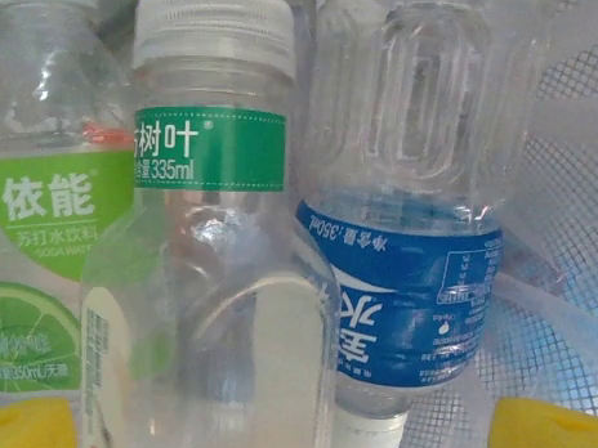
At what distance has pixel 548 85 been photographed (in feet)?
0.835

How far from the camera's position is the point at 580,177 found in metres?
0.245

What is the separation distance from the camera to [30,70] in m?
0.157

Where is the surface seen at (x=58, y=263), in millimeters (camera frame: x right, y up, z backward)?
(-72, -12, -148)

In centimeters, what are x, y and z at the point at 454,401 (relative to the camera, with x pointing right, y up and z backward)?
(8.1, -9.3, -26.6)

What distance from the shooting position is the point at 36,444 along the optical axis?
78 millimetres

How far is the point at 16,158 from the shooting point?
0.146 m

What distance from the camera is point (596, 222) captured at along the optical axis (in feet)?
0.791

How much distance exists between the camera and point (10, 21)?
0.161 meters

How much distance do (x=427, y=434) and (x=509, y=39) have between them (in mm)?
203

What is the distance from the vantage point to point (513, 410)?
8.6cm

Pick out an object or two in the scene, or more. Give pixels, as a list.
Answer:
- blue-labelled bottle [409, 184]
- lime-labelled bottle [44, 210]
- green-banded bottle [210, 313]
